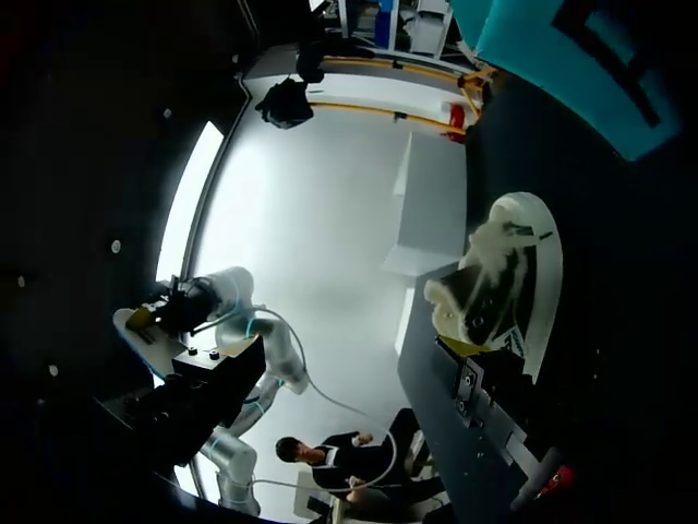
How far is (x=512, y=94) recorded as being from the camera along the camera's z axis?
231mm

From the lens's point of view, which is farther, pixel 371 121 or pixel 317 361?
pixel 371 121

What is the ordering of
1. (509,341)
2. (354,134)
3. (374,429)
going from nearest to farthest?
(509,341) → (374,429) → (354,134)

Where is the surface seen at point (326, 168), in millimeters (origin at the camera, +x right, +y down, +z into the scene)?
(-195, -733, 1757)

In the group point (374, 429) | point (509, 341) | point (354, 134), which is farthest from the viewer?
point (354, 134)

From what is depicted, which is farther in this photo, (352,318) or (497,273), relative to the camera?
(352,318)

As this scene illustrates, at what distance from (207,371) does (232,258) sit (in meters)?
1.863

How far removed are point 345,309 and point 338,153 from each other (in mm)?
1241

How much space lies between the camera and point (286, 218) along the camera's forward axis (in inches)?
67.65

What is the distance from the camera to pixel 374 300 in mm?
1606

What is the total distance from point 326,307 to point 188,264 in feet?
4.201

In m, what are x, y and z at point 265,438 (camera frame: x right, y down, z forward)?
(-0.759, 1.591, 1.492)

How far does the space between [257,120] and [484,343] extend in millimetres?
2477

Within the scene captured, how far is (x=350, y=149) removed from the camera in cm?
176.8

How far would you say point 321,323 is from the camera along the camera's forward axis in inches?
63.01

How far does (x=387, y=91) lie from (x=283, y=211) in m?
1.478

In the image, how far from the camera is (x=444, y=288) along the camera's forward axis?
0.616 feet

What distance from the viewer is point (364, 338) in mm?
1573

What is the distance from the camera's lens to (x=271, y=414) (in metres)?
1.525

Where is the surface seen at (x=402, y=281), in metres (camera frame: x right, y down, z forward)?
(0.372, 0.153, 1.618)

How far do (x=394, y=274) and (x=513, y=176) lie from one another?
138.6cm

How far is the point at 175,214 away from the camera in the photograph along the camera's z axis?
136.8cm
